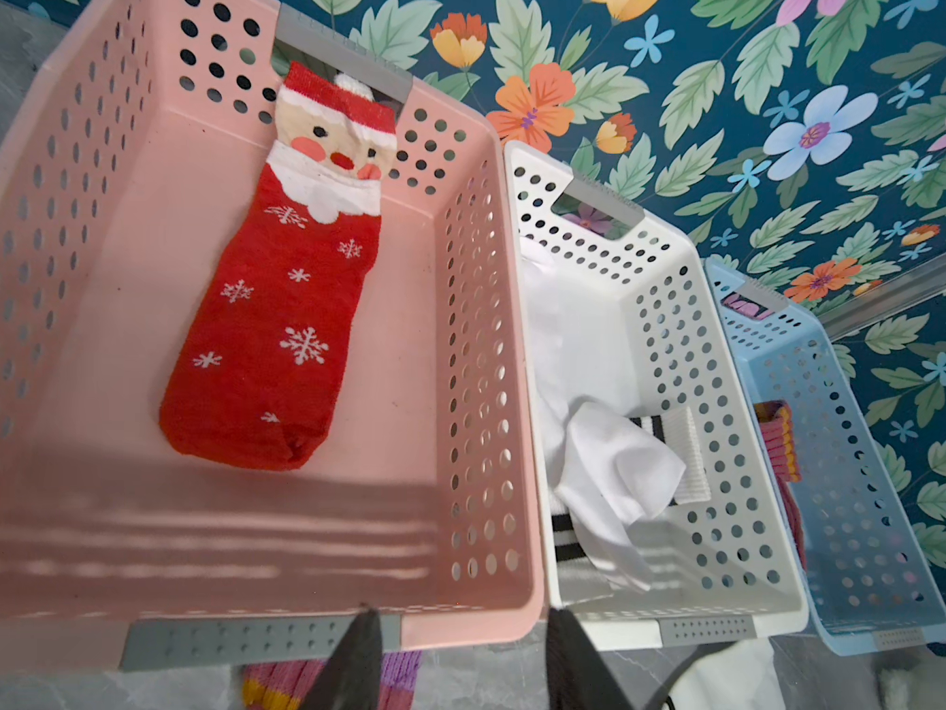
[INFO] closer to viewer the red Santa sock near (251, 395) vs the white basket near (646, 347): The red Santa sock
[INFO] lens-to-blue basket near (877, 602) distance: 41.6 centimetres
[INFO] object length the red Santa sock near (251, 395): 22.1 centimetres
